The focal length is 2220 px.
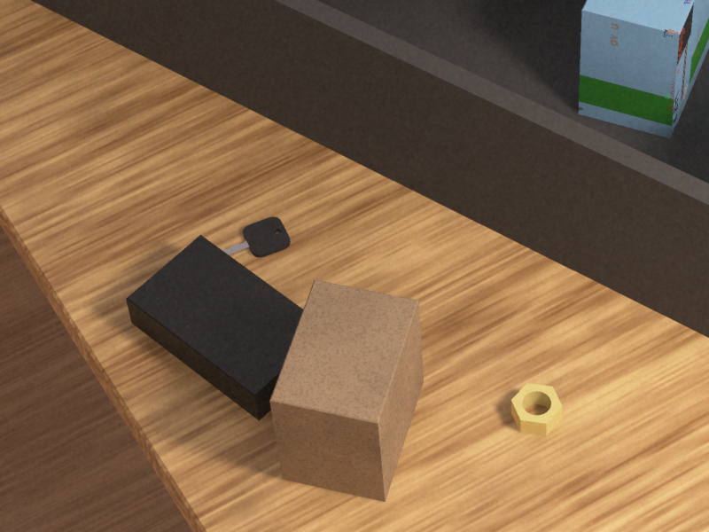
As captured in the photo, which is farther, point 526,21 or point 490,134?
point 526,21

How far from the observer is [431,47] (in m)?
1.454

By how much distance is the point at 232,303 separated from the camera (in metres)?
1.310

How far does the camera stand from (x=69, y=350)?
2.336m

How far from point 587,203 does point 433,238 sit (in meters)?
0.119

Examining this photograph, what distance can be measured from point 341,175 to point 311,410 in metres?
0.244

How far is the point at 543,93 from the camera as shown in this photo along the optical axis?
142.5 centimetres

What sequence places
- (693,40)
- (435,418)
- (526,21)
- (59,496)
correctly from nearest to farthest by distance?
1. (435,418)
2. (693,40)
3. (526,21)
4. (59,496)

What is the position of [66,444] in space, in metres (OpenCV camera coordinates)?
(-0.295, 0.183, 2.266)

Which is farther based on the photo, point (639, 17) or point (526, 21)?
point (526, 21)

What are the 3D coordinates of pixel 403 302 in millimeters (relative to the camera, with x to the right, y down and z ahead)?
(27, 20, 1233)

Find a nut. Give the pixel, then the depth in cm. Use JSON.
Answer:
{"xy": [541, 398], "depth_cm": 128.1}

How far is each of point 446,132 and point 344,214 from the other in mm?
98

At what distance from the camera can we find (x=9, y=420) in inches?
90.05

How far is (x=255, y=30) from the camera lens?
4.474 feet

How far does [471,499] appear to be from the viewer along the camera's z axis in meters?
1.251

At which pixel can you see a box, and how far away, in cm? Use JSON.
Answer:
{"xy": [348, 390], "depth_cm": 120.0}

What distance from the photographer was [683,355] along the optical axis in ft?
4.267

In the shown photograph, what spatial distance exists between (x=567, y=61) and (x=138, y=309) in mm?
335
